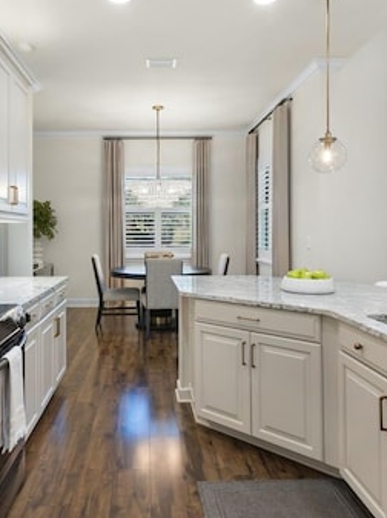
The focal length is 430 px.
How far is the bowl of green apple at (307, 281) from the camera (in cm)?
270.3
